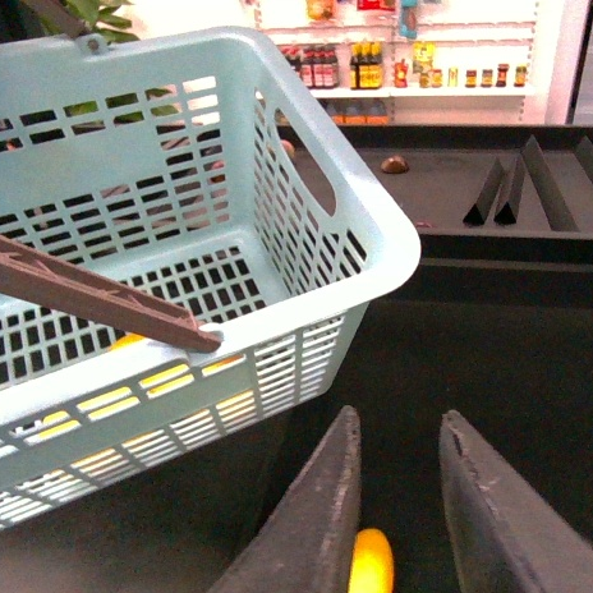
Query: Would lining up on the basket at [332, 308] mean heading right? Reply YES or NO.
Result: NO
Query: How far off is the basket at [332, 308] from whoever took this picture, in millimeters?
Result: about 247 millimetres
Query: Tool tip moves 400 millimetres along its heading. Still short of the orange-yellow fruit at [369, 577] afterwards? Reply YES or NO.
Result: NO
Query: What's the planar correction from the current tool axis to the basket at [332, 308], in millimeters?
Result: 20 millimetres left; 52 millimetres down
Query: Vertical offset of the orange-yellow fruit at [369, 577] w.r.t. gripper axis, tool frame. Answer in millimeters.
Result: 346 millimetres down
